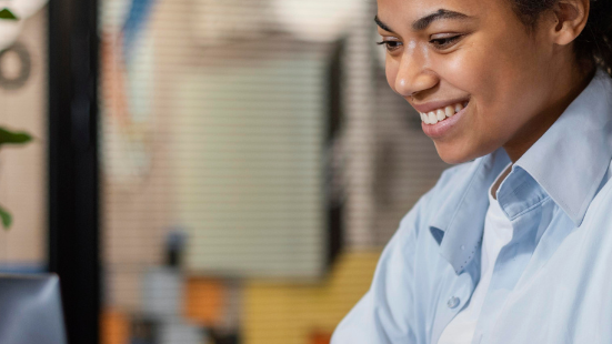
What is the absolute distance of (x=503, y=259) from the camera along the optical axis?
1350 millimetres

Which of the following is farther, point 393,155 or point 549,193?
point 393,155

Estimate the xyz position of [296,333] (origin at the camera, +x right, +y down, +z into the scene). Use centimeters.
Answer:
(-3, 48, 394)

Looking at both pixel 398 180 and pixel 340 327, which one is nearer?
pixel 340 327

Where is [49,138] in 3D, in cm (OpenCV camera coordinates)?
(-72, -9, 380)

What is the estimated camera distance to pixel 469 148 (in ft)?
4.48

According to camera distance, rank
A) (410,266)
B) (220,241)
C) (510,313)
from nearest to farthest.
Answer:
(510,313) → (410,266) → (220,241)

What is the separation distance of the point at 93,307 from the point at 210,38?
84 cm

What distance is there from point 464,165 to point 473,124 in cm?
24

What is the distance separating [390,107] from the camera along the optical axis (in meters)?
3.97

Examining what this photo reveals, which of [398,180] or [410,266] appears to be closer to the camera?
[410,266]

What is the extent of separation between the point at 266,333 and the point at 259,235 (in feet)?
0.96

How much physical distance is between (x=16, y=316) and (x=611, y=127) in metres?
0.68

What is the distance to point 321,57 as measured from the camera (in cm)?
396

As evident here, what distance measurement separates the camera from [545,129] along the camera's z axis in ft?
4.83

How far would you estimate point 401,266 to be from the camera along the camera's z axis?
1.55 metres

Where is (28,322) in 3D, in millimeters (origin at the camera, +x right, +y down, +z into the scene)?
(-186, 101, 908)

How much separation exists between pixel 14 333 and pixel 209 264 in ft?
9.75

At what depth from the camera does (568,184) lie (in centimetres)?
128

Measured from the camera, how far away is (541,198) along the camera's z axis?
4.36 ft

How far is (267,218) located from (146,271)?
38 cm

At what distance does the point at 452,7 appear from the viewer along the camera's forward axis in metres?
1.31

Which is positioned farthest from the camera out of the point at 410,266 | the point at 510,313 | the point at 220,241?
the point at 220,241
